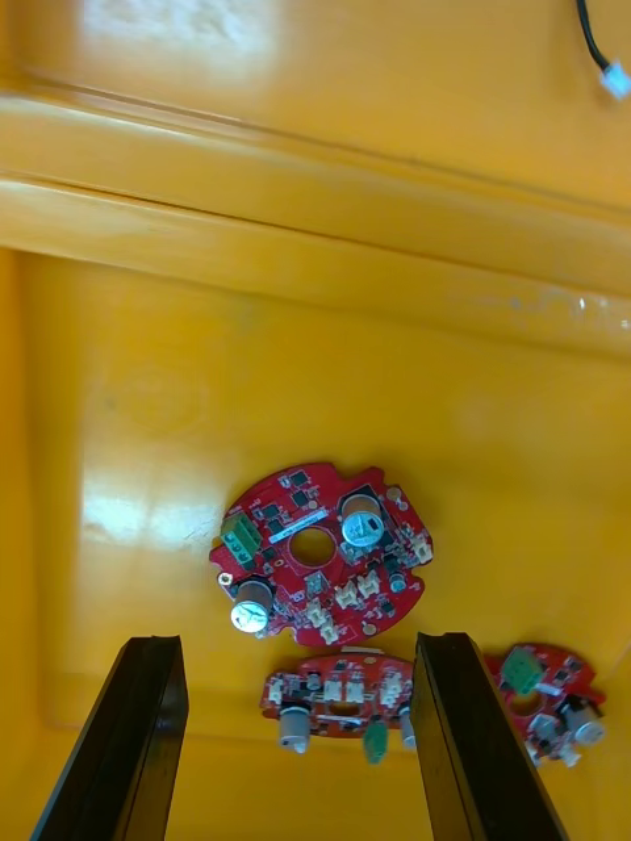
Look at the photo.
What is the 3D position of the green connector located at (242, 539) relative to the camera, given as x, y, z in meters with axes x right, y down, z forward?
(-0.025, 0.054, 0.210)
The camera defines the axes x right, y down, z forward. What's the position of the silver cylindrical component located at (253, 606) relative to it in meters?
(-0.021, 0.083, 0.216)
